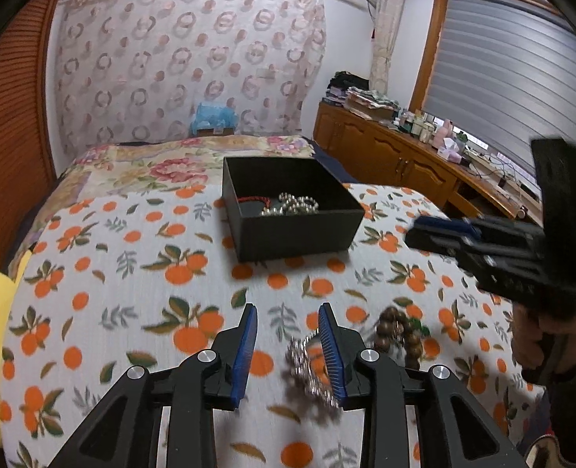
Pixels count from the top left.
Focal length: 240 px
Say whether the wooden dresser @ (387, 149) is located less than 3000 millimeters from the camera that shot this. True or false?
true
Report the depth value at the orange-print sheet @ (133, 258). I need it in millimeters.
206 millimeters
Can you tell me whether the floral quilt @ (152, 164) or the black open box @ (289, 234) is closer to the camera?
the black open box
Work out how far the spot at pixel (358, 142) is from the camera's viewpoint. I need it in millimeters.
1747 millimeters
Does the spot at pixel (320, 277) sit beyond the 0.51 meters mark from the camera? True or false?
false
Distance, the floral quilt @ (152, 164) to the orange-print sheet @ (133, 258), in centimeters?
100.7 centimeters
